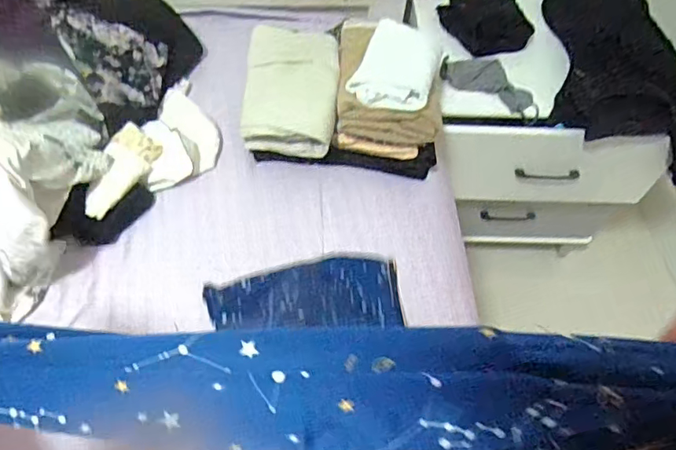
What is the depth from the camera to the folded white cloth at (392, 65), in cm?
82.8
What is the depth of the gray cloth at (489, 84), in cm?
95.1
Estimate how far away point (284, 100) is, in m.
0.809
